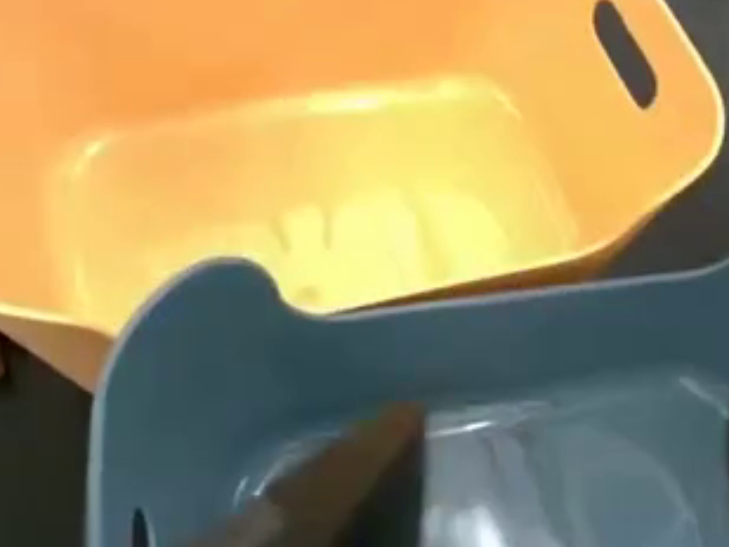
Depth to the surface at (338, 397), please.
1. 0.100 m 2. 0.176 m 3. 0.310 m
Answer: 3. 0.310 m
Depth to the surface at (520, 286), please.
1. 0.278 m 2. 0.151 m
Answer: 1. 0.278 m
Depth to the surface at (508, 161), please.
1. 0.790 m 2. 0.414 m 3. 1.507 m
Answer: 2. 0.414 m
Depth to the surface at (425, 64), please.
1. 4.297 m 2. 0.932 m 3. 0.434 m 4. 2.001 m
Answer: 3. 0.434 m
